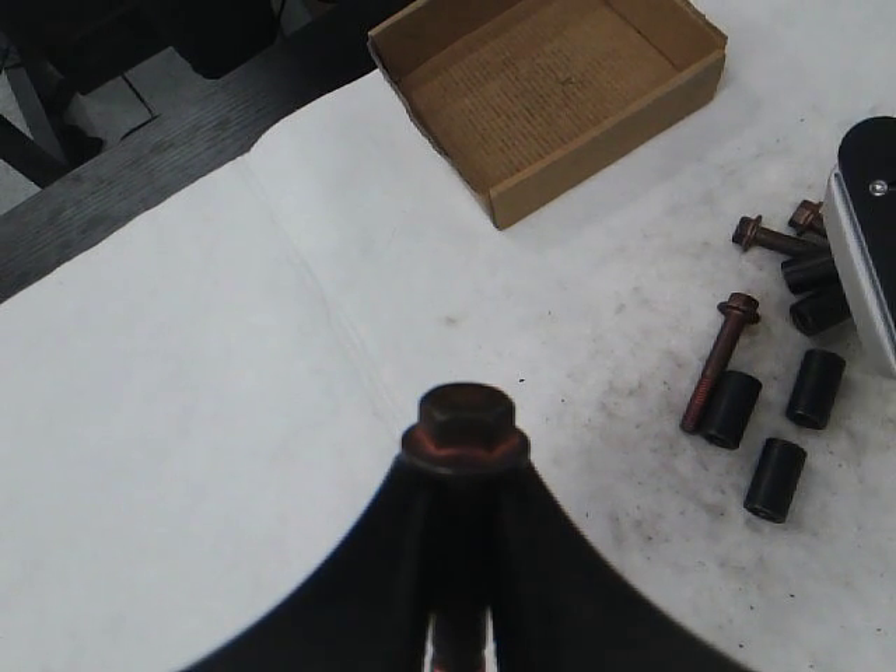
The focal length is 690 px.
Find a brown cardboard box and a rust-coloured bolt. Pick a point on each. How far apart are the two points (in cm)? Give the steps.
Brown cardboard box: at (534, 91), depth ≈ 43.7 cm
Rust-coloured bolt: at (738, 311), depth ≈ 34.1 cm
Difference across the image ≈ 16.4 cm
Depth difference = 43.7 - 34.1 = 9.6 cm
Distance = sqrt(difference across the image^2 + depth difference^2) = sqrt(16.4^2 + 9.6^2) = 19.0 cm
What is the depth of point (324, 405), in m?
0.382
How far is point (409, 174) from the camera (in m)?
0.433
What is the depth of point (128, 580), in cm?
36.7
